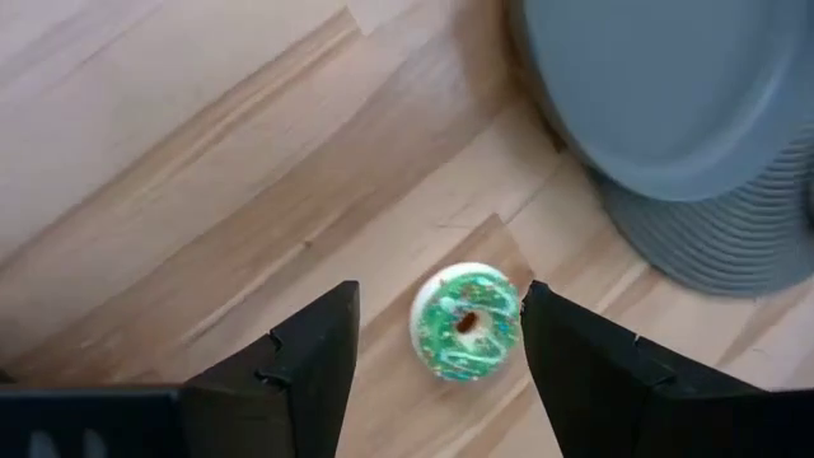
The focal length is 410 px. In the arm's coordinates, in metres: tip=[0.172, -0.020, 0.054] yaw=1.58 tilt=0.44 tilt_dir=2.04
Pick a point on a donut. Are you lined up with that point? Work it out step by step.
Donut: at (464, 312)
Where the gripper would land: (381, 262)
Offset right in the picture ≈ 0.029 m
Offset up in the picture ≈ -0.018 m
Picture right, in the arm's axes = (cos(yaw), sin(yaw)) = (cos(1.58), sin(1.58)) = (-0.009, 1.000)
Picture up, in the arm's axes = (-sin(yaw), cos(yaw)) = (-1.000, -0.009)
Move = offset right × picture right + offset up × picture up = 0.029 × (-0.009, 1.000) + (-0.018) × (-1.000, -0.009) = (0.018, 0.029) m
New position = tip + move = (0.172, -0.020) + (0.018, 0.029) = (0.190, 0.009) m
Length of the move = √(0.018² + 0.029²) = 0.034 m
Lined up (within 0.02 m)? 0.034 ≥ 0.02, so no
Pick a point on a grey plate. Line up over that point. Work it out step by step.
Grey plate: at (677, 78)
Where the gripper would land: (381, 262)
Offset right in the picture ≈ 0.137 m
Offset up in the picture ≈ 0.077 m
Picture right, in the arm's axes = (cos(yaw), sin(yaw)) = (cos(1.58), sin(1.58)) = (-0.009, 1.000)
Picture up, in the arm's axes = (-sin(yaw), cos(yaw)) = (-1.000, -0.009)
Move = offset right × picture right + offset up × picture up = 0.137 × (-0.009, 1.000) + 0.077 × (-1.000, -0.009) = (-0.078, 0.136) m
New position = tip + move = (0.172, -0.020) + (-0.078, 0.136) = (0.094, 0.116) m
Length of the move = √((-0.078)² + 0.136²) = 0.157 m
Lined up to begin with (within 0.02 m)? 0.157 ≥ 0.02, so no
